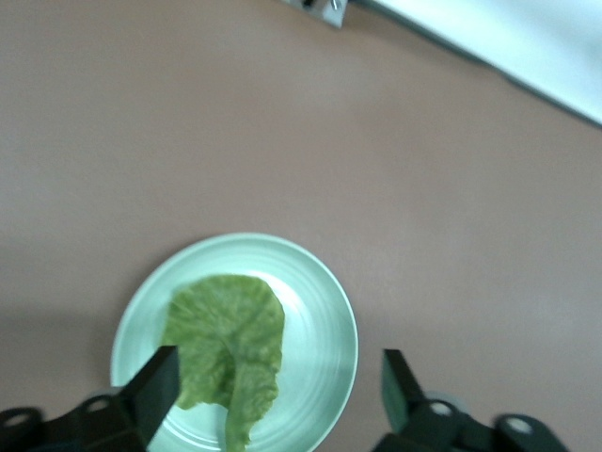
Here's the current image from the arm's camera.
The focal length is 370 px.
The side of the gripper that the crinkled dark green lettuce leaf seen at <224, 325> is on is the left.
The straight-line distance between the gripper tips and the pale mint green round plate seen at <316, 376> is 17.6 cm.
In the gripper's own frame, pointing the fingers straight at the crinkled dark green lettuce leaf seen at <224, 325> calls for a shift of 5.6 cm to the left and 2.8 cm down.
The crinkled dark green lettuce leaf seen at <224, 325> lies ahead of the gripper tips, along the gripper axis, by 13.4 cm.
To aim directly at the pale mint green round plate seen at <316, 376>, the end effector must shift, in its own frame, down.
